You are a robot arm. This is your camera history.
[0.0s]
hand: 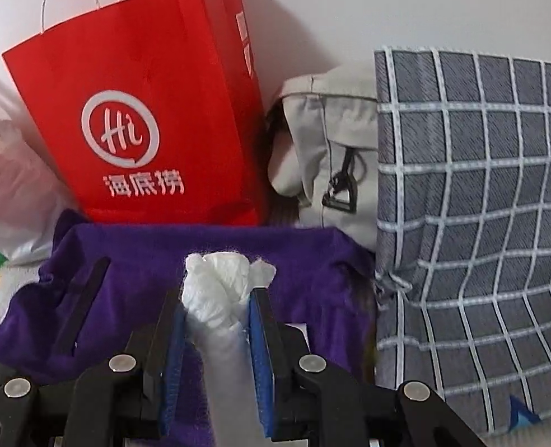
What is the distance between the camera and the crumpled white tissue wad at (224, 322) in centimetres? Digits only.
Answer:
11.3
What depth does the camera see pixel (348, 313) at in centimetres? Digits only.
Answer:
26.9
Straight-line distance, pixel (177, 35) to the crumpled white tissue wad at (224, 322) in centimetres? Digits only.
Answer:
22.6
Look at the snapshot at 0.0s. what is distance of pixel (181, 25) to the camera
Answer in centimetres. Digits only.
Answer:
22.9
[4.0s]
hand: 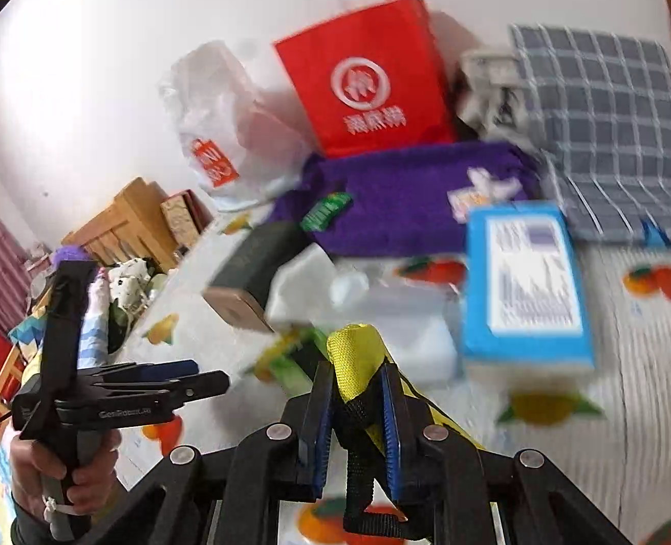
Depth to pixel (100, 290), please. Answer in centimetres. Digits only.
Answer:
97.2
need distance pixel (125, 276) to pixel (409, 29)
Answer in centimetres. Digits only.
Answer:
124.5
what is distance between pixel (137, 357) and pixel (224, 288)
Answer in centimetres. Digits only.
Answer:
23.8
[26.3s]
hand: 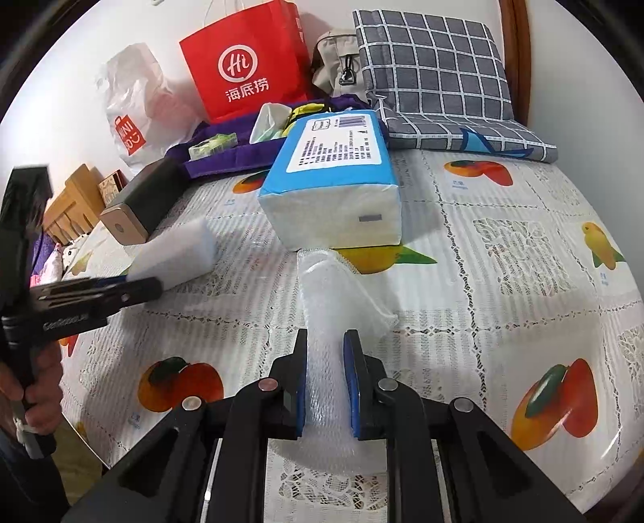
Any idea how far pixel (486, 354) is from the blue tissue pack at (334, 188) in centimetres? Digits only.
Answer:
13.1
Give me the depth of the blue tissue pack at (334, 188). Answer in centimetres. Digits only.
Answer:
14.1
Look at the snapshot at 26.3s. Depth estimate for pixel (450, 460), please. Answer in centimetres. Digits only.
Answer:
4.8
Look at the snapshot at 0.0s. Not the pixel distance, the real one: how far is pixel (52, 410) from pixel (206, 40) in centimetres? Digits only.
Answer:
26.0
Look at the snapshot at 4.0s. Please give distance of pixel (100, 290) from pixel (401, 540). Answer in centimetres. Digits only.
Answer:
126.5
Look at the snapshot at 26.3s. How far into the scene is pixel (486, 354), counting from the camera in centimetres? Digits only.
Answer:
11.3
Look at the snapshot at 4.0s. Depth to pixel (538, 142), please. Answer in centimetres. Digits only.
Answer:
30.9
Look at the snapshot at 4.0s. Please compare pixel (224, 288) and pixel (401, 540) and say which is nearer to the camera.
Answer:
pixel (401, 540)
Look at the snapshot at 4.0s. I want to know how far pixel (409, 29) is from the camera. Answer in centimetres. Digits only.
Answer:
33.2
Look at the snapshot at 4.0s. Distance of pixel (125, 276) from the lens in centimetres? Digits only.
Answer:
107.0
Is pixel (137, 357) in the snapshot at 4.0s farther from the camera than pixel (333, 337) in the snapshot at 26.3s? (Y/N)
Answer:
Y.
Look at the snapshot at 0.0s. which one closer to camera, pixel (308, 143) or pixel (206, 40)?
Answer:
pixel (206, 40)
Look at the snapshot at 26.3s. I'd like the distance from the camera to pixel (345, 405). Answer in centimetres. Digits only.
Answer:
8.5
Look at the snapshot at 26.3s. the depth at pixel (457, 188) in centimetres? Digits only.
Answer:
20.6
